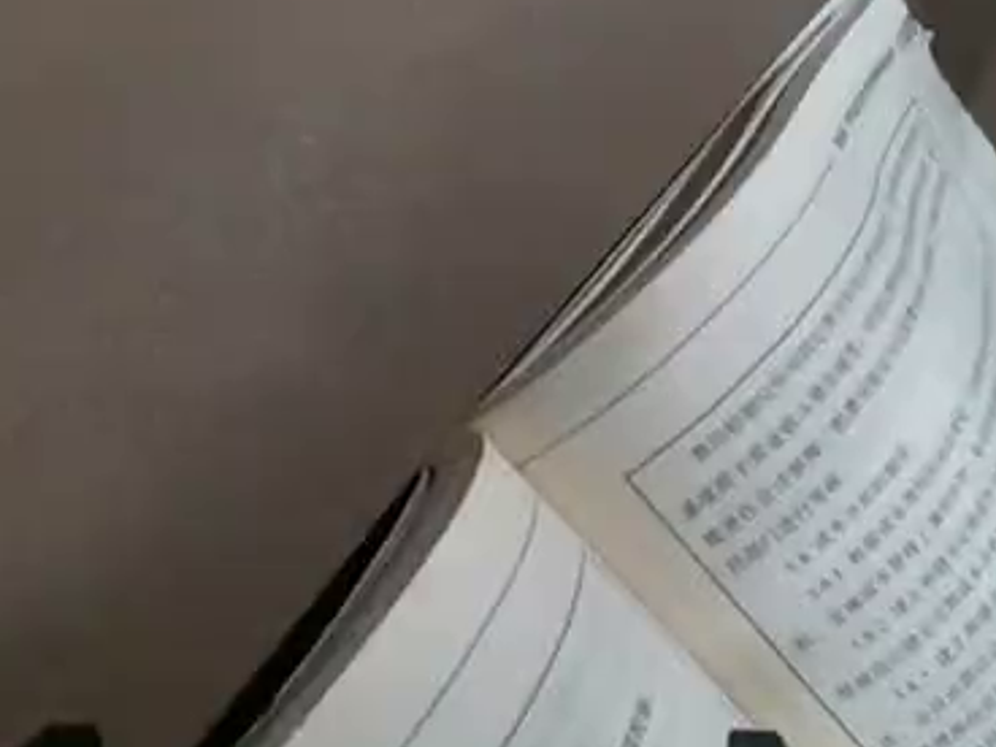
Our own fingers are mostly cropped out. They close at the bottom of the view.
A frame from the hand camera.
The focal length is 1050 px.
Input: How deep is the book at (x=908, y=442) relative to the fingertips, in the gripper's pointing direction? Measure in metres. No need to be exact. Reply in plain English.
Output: 0.04 m more.
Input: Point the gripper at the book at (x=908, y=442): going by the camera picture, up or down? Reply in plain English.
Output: In the picture, up.
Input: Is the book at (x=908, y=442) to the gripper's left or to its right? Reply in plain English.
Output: Right for the book at (x=908, y=442).
